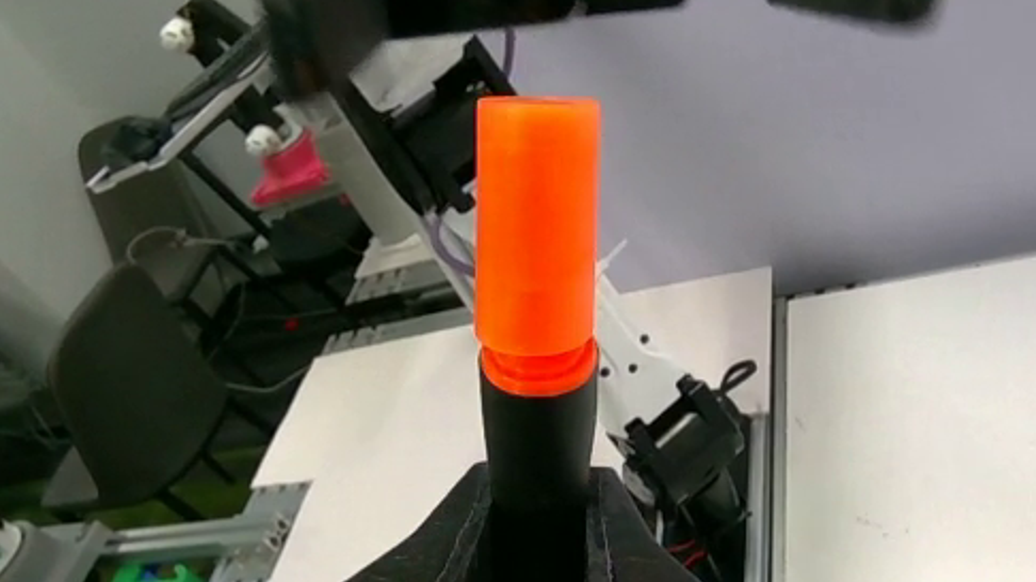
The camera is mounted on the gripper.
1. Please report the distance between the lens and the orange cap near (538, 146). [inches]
around 3.9 in
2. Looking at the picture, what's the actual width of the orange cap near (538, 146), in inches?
around 0.6 in
